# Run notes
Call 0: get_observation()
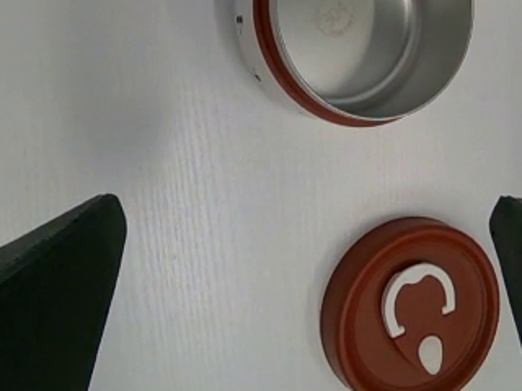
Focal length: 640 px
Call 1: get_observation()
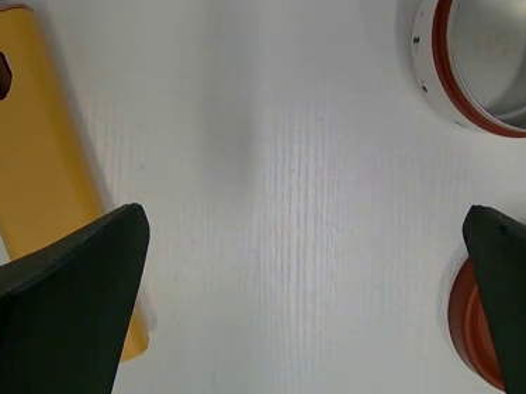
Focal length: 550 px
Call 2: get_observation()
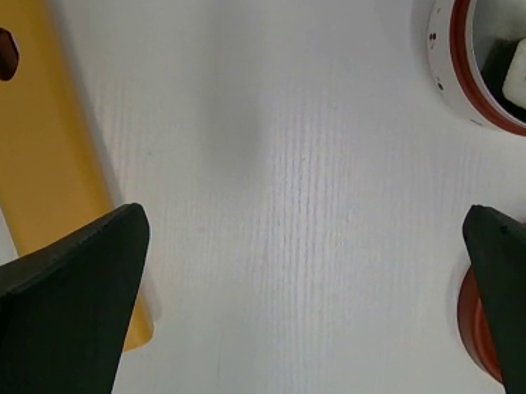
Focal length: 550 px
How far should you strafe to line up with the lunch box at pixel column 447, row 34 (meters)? right 0.074
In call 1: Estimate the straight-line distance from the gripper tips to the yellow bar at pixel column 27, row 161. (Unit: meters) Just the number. 0.200
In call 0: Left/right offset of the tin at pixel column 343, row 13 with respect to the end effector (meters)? right 0.013
